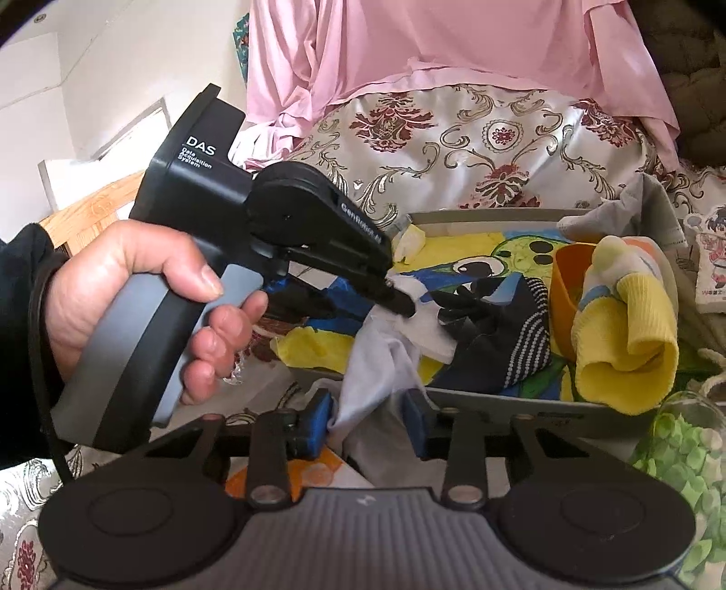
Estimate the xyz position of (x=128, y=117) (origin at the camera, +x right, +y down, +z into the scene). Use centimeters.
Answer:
(-125.4, -103.3, 119.5)

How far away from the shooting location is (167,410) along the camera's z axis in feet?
0.367

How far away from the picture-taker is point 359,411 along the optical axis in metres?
0.132

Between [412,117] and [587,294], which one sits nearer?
[587,294]

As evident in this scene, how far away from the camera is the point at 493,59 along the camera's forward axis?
61.3cm

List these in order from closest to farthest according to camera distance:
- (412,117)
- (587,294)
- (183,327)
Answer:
(183,327), (587,294), (412,117)

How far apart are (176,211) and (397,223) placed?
287mm

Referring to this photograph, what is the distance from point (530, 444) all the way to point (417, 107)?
0.594 metres

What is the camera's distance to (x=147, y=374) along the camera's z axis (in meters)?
0.105

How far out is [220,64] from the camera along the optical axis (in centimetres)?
93.3

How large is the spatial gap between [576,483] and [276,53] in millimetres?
1187

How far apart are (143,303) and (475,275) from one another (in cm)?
27.3

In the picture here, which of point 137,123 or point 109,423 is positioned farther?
point 137,123

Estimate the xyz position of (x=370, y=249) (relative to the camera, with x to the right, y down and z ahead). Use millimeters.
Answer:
(2, -35, 175)

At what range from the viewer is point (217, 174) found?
12.7cm

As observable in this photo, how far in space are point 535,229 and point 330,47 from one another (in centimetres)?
80.6

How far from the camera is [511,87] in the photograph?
1.551ft

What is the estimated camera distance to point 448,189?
0.406 m

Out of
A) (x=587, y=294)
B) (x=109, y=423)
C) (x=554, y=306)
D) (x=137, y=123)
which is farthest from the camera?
(x=137, y=123)

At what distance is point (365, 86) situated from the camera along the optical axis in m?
0.620

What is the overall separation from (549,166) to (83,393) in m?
0.486

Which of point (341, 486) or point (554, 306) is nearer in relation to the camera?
point (341, 486)

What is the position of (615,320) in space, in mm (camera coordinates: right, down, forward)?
(117, 2, 127)
